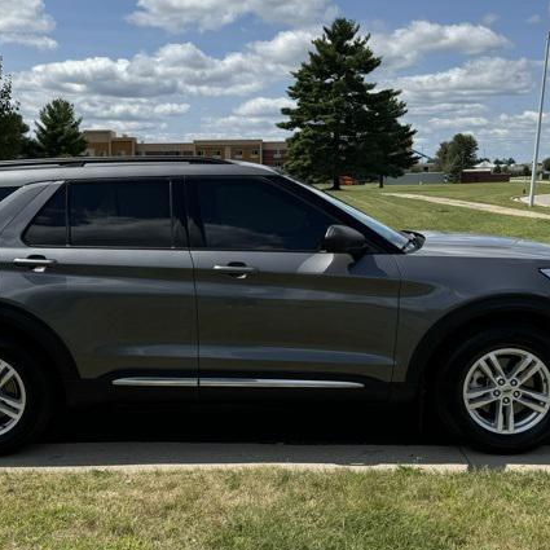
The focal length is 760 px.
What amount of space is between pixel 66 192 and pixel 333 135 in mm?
55617

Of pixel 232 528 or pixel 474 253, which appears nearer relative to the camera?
pixel 232 528

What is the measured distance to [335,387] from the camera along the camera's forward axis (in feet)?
14.5

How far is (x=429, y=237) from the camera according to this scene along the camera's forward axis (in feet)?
17.1

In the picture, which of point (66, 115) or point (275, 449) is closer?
point (275, 449)

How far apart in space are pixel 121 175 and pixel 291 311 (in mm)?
1330

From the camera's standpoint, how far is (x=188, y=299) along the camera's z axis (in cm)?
436

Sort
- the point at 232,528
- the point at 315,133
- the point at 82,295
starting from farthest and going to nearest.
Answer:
the point at 315,133
the point at 82,295
the point at 232,528

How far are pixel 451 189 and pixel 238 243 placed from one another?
5663cm

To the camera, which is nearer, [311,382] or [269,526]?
[269,526]

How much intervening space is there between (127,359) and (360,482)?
1.50 m

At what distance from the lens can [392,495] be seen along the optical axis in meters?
3.75

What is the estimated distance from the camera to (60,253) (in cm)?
443

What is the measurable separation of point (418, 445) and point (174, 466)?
1.54 m

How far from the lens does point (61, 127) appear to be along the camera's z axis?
62.8 metres

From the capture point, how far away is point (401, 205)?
32.3 m

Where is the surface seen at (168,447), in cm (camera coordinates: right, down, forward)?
(-66, 107, 468)

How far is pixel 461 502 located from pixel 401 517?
348mm

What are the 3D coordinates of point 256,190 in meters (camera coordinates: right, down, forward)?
(-0.11, -0.50, 4.53)

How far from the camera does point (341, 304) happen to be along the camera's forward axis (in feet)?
14.4

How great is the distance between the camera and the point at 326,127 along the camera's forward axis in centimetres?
5873

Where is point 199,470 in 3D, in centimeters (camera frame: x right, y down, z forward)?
(-41, 108, 414)

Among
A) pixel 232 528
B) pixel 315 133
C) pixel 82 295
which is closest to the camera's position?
pixel 232 528
